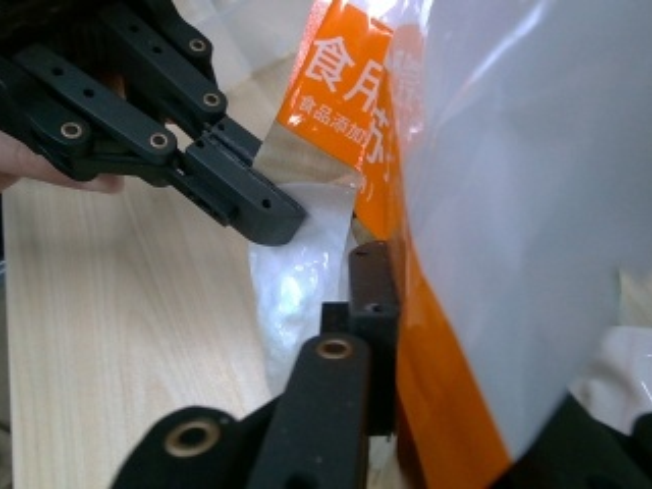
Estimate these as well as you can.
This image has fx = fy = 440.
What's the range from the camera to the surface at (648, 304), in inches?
The surface at (648, 304) sits about 6.3 inches away.

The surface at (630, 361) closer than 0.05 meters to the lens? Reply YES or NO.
NO

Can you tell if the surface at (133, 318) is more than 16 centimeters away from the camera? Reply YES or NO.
YES

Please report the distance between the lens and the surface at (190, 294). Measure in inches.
8.8 inches, roughly.

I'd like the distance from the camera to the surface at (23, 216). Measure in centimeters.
29.0 centimeters, roughly.

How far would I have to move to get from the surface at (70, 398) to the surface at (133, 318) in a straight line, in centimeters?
approx 4.4 centimeters

